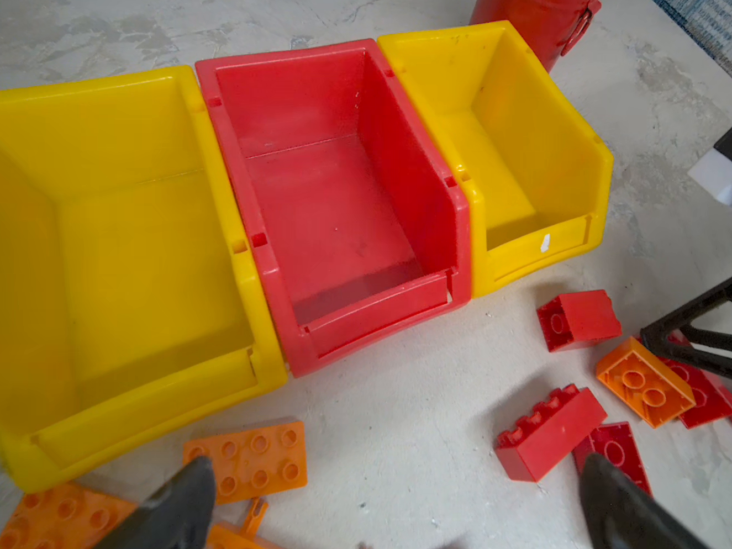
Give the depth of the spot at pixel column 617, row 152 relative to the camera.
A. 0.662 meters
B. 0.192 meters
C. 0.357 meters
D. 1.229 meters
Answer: C
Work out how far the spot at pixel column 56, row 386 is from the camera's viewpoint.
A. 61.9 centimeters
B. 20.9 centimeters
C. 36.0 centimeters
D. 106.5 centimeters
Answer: B
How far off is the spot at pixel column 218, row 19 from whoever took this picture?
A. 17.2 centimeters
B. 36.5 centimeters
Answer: B
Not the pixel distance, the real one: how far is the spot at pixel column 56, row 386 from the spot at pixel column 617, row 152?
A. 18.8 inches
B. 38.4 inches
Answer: A
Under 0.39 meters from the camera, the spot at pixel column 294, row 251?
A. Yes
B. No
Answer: A
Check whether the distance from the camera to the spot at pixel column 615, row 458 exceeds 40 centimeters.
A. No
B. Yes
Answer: A
